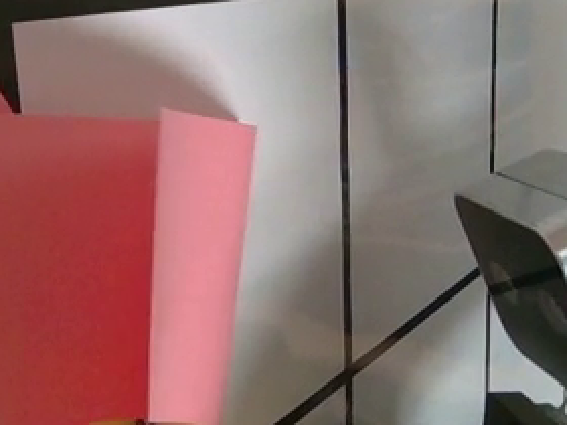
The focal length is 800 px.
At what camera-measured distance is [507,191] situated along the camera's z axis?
0.179 m

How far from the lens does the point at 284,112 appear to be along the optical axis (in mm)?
177

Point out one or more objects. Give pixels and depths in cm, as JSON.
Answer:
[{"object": "pink paper", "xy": [77, 268], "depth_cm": 11.9}]

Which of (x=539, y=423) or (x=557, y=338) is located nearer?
(x=557, y=338)

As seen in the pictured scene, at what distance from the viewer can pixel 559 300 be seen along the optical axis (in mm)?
164

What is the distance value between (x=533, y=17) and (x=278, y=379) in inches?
7.32

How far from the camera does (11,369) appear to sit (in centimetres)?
11.6

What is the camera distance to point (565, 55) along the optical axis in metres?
0.347

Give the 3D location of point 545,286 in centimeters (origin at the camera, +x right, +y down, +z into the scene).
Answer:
(5.0, 1.4, 16.7)

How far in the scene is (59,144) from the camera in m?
0.112

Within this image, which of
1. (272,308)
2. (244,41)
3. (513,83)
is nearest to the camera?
(244,41)

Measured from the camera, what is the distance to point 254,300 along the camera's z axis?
17.7 cm

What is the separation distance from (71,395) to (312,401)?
9.3 centimetres

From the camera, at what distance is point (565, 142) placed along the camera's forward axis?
0.361 meters

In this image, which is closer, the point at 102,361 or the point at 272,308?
the point at 102,361

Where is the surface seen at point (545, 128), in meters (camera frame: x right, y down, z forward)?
(0.101, -0.033, 0.335)

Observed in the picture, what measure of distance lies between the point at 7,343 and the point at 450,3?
0.581 feet

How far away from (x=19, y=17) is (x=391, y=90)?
125 millimetres
